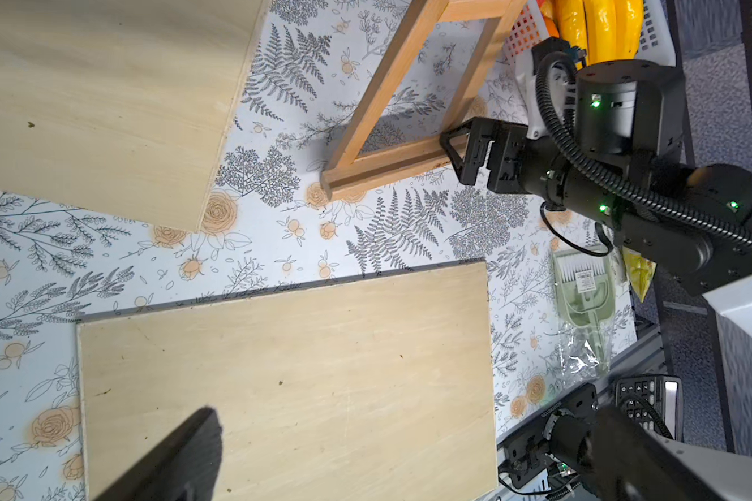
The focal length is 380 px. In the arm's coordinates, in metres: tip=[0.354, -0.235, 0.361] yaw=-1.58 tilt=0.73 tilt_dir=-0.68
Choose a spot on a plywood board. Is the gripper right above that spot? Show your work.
Plywood board: pixel (342, 376)
Where the gripper would land: (240, 283)
Offset right in the picture ~ 0.109 m
Offset up in the picture ~ -0.103 m
Picture right, in the arm's axes = (cos(yaw), sin(yaw)) = (cos(-1.58), sin(-1.58)) = (-0.009, -1.000)
Picture up, in the arm's axes = (-sin(yaw), cos(yaw)) = (1.000, -0.009)
Move = offset right * picture right + offset up * picture up = 0.109 * (-0.009, -1.000) + (-0.103) * (1.000, -0.009) = (-0.104, -0.108) m
Target = tip + move = (0.354, -0.235) + (-0.104, -0.108) = (0.250, -0.343) m
Distance to move = sqrt((-0.104)**2 + (-0.108)**2) = 0.150 m
Lined up (within 0.02 m)? 0.150 >= 0.02, so no
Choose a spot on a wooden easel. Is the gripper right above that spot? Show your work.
Wooden easel: pixel (443, 0)
Where the gripper would land: (240, 283)
Offset right in the picture ~ 0.099 m
Offset up in the picture ~ 0.196 m
Picture right, in the arm's axes = (cos(yaw), sin(yaw)) = (cos(-1.58), sin(-1.58)) = (-0.009, -1.000)
Picture up, in the arm's axes = (-sin(yaw), cos(yaw)) = (1.000, -0.009)
Move = offset right * picture right + offset up * picture up = 0.099 * (-0.009, -1.000) + 0.196 * (1.000, -0.009) = (0.195, -0.101) m
Target = tip + move = (0.354, -0.235) + (0.195, -0.101) = (0.549, -0.336) m
Distance to move = sqrt(0.195**2 + (-0.101)**2) = 0.220 m
Lined up (within 0.02 m)? 0.220 >= 0.02, so no
